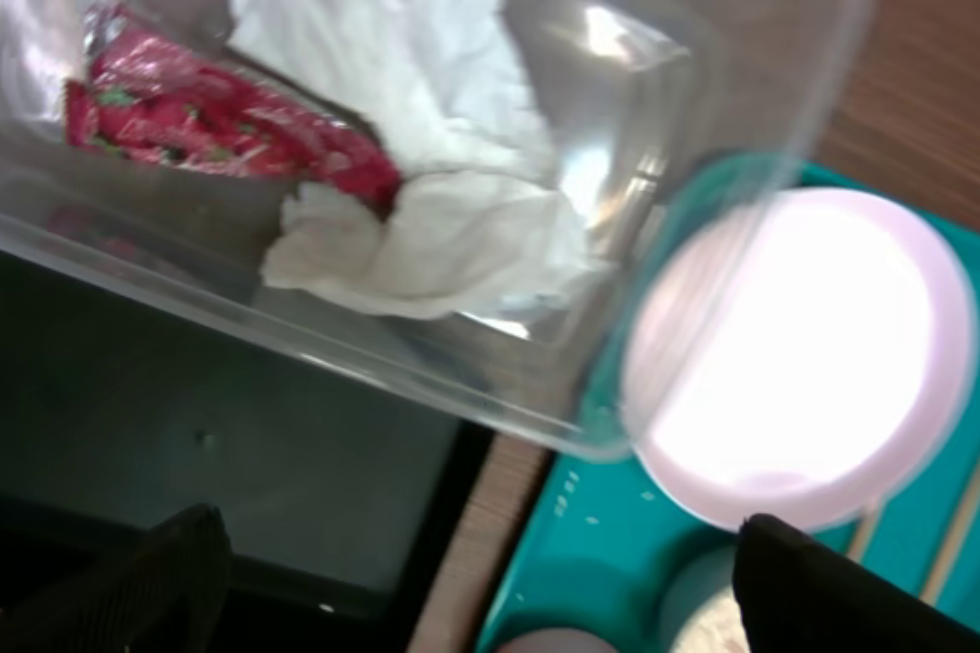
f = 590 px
(1) Forward gap along the gripper's axis between gripper tips and the teal tray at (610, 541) (cm)?
Solution: Around 17.8 cm
(2) Do I correct left or right to get aligned with the teal tray?
Solution: Right
(3) Which direction along the image's vertical axis must the gripper shift to point at the teal tray?
Solution: Down
